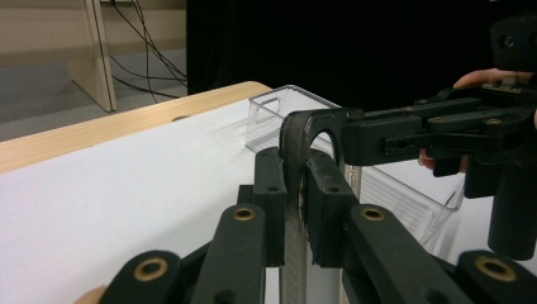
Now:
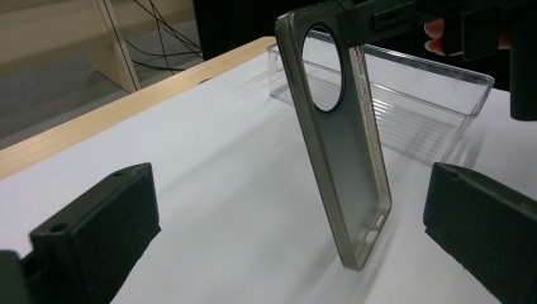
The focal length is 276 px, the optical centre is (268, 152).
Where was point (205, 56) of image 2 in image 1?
[189, 86]
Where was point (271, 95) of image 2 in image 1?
[246, 146]
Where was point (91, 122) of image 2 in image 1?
[38, 145]
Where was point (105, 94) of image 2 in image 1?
[76, 106]
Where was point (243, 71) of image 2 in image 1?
[222, 115]
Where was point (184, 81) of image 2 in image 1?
[157, 115]
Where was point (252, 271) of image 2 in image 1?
out of view
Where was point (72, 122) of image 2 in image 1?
[14, 142]
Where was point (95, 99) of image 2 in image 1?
[64, 109]
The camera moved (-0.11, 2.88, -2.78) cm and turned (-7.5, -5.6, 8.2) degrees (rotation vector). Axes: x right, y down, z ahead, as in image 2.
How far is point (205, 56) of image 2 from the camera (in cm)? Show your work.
Same point in image 1: (189, 86)
Lens distortion: small
Corrected for the turn = (189, 86) rotated by (7.5, 5.6, -8.2) degrees = (204, 59)
Shift in y = 59 - 56 = 3 px, too small to triangulate
Estimated depth: about 161.1 cm
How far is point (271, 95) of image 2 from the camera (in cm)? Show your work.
Same point in image 1: (246, 146)
Lens distortion: small
Corrected for the turn = (246, 146) rotated by (7.5, 5.6, -8.2) degrees = (270, 111)
Shift in y = 111 - 95 = 16 px
Pixels from centre = 111 - 152 = -41 px
Depth = (focal length * move down - pixels from centre * move ahead) / shift = (276 * 2.88 - (-41) * (-2.78)) / 16 = (794.88 - 113.98) / 16 = 680.9 / 16 = 42.6 cm
